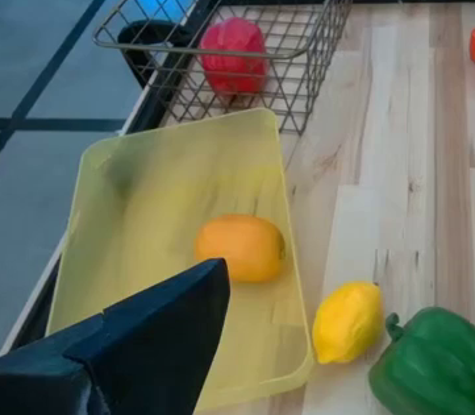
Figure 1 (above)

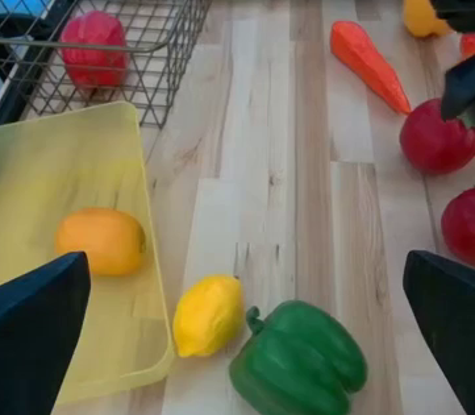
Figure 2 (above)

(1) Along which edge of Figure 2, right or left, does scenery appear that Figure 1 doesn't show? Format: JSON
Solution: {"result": "right"}
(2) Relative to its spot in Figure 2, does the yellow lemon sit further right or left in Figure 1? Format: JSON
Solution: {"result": "right"}
